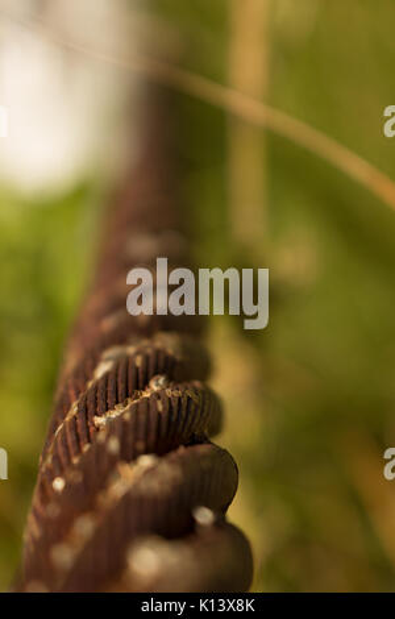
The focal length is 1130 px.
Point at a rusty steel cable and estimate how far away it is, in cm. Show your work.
Location: (134, 422)
Edge pixels: (131, 588), (150, 94)
Apparent size = sqrt((150 - 131)^2 + (588 - 94)^2) = 494 px
Real size ≈ 7.0 cm
Distance = focal length * real size / apparent size = 1130 * 7.0 / 494 = 16.0 cm
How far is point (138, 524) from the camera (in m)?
0.149
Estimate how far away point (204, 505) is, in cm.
15.7
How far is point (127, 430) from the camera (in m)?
0.159
